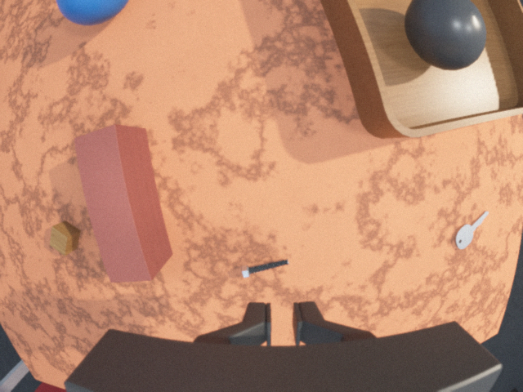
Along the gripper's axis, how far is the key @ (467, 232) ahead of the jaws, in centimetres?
about 7.2 centimetres

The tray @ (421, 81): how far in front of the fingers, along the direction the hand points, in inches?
about 2.6 inches

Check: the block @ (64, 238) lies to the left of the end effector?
yes

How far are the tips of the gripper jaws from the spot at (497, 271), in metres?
about 0.281 metres

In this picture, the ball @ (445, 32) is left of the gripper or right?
right

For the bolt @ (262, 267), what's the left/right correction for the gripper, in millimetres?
left 10 millimetres

